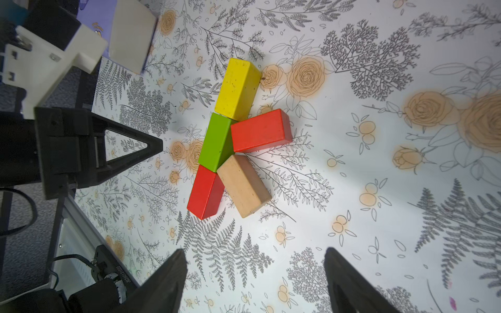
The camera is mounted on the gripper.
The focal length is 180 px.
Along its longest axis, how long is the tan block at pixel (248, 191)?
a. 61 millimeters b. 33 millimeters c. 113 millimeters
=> a.
